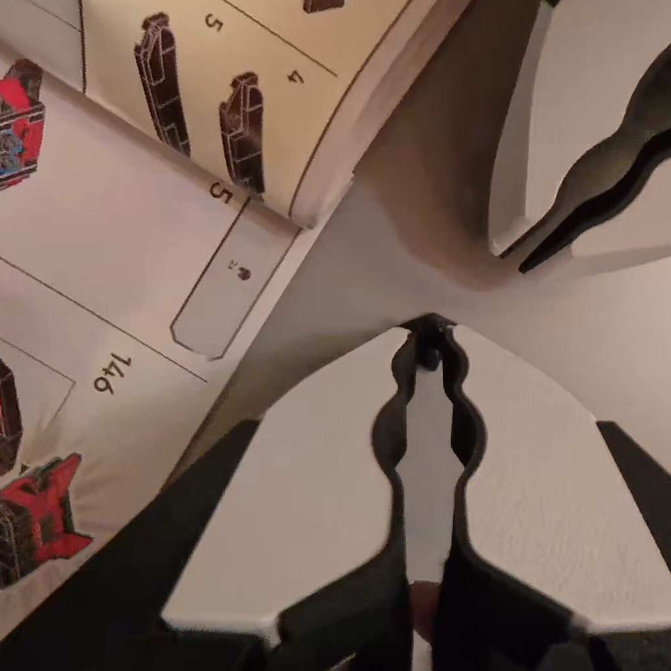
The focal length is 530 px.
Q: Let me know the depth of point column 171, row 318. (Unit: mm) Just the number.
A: 167
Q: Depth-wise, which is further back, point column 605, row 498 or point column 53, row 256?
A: point column 53, row 256
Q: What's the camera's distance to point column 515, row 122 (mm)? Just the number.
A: 112
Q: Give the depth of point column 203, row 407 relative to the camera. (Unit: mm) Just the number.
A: 167
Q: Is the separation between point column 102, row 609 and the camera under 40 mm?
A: No
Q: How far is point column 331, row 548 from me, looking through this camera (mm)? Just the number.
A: 72
